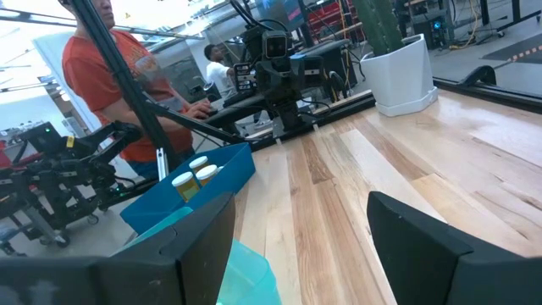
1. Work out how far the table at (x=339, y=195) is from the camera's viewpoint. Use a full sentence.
The camera sees the table at (x=339, y=195) at a depth of 0.432 meters.
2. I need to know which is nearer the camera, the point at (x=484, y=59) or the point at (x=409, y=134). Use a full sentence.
Between the point at (x=409, y=134) and the point at (x=484, y=59), the nearer to the camera turns out to be the point at (x=409, y=134).
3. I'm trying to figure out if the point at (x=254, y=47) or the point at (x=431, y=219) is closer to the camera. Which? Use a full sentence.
Comparing the point at (x=254, y=47) and the point at (x=431, y=219), the smaller distance from the camera belongs to the point at (x=431, y=219).
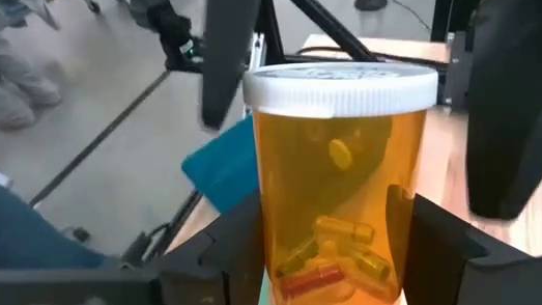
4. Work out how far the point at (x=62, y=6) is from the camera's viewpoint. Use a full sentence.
The camera sees the point at (x=62, y=6) at a depth of 3.881 meters.
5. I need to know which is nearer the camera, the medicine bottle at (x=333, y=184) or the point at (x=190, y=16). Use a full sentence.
Between the point at (x=190, y=16) and the medicine bottle at (x=333, y=184), the nearer to the camera turns out to be the medicine bottle at (x=333, y=184).
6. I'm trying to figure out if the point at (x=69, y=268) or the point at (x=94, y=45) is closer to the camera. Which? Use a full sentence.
Comparing the point at (x=69, y=268) and the point at (x=94, y=45), the smaller distance from the camera belongs to the point at (x=69, y=268).
